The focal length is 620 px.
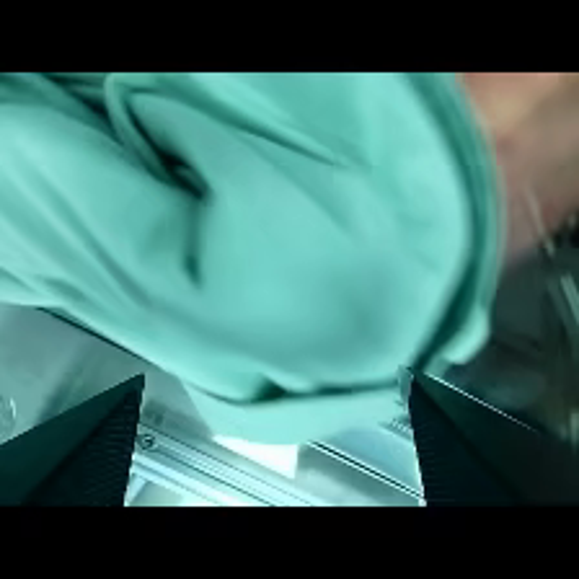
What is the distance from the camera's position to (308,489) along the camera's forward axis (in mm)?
376

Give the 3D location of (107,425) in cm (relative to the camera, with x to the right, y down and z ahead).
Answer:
(-3.3, 2.6, 12.8)

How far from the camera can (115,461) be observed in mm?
124

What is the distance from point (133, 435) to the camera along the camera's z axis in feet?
0.443

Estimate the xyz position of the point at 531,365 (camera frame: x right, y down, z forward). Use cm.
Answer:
(12.0, 3.0, 28.6)

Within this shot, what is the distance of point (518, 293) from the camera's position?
26.5cm

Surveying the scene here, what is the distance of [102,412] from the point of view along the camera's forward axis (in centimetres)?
12.7

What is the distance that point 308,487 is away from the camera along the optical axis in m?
0.374

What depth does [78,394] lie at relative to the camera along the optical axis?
1.206 feet

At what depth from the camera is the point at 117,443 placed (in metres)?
0.127

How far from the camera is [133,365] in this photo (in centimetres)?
34.2
